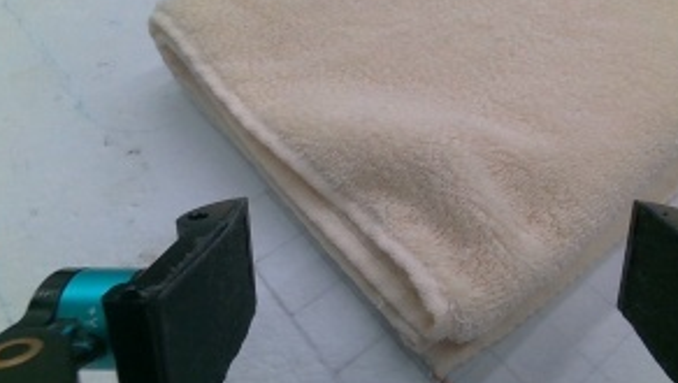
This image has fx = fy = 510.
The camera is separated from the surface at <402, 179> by 15.1 cm.
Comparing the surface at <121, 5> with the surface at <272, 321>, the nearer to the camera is the surface at <272, 321>.
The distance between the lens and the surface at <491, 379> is 14.0 cm.
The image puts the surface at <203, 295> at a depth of 8.2 cm.
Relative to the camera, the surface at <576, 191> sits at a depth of 14.6 cm.
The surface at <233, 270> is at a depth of 9.4 cm.
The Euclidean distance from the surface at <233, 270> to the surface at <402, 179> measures 7.1 cm.
